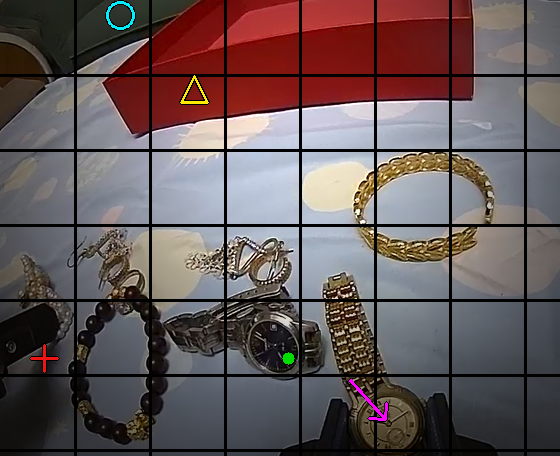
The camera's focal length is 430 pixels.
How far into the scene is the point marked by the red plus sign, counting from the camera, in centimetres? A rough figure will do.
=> It's about 19 cm away.
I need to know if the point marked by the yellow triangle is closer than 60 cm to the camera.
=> yes
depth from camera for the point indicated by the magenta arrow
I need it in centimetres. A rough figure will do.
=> Approximately 11 cm.
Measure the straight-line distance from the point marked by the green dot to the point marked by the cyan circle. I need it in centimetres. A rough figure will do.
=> Estimated: 125 cm.
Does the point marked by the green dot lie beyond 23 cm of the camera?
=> no
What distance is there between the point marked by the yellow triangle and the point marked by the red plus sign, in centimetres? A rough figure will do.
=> Roughly 18 cm.
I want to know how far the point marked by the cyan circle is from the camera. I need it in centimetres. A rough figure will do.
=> 108 cm, roughly.
